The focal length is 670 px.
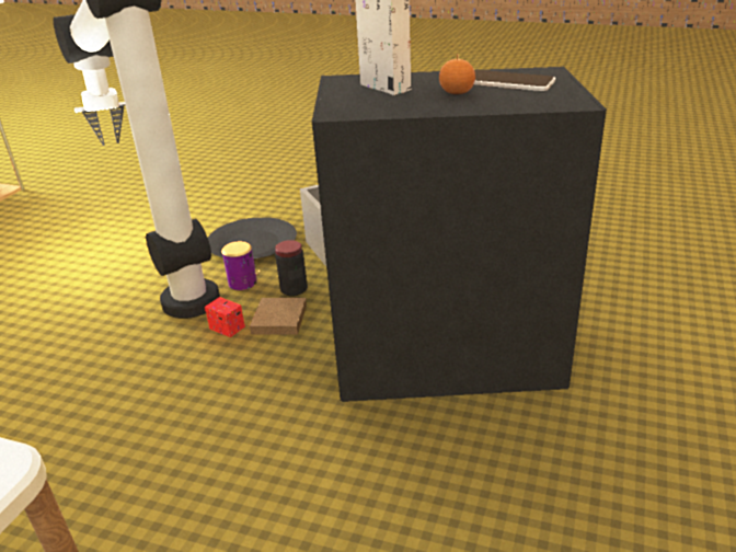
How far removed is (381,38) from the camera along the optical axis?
1.15 meters

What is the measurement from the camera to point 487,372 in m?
1.34

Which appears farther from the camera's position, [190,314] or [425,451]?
[190,314]

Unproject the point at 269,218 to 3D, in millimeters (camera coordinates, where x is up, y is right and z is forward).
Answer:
(176, -298, 2075)

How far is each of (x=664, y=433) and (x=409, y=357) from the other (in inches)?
20.04

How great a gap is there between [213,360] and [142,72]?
625mm

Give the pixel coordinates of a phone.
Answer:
(513, 80)

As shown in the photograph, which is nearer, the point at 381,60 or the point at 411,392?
the point at 381,60

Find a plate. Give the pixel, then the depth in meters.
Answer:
(253, 233), 2.032 meters

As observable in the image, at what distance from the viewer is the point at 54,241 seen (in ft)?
6.78

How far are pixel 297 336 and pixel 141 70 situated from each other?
65.8 cm

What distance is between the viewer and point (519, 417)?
4.287 ft

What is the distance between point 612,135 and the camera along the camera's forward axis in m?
2.61

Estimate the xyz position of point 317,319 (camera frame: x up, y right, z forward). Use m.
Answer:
(-0.105, -0.122, 1.638)

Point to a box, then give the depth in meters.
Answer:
[278,315], 1.615 meters

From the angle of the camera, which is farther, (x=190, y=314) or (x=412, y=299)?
(x=190, y=314)

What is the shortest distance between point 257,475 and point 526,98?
821 millimetres

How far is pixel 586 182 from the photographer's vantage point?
112.6 cm

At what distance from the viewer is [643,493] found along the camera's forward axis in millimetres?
1131

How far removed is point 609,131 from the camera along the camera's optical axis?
264.1cm
